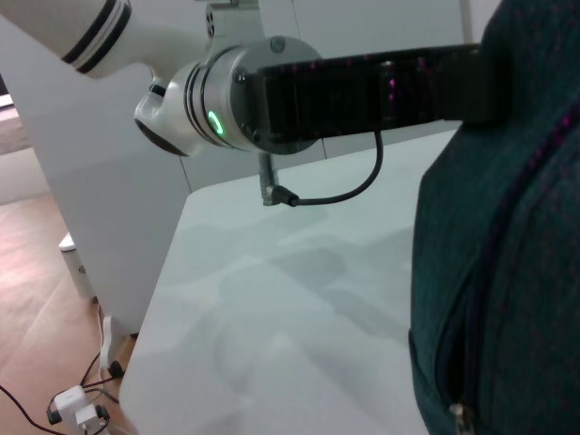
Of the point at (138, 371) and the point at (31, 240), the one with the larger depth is the point at (31, 240).
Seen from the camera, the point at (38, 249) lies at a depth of 9.0 ft.
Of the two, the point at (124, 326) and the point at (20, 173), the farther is the point at (20, 173).
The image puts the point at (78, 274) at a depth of 6.8 ft.
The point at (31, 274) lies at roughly 8.1 ft from the camera.
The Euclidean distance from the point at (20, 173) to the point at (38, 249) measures 3.8 ft.
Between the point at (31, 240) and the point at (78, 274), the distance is 3.1 ft.
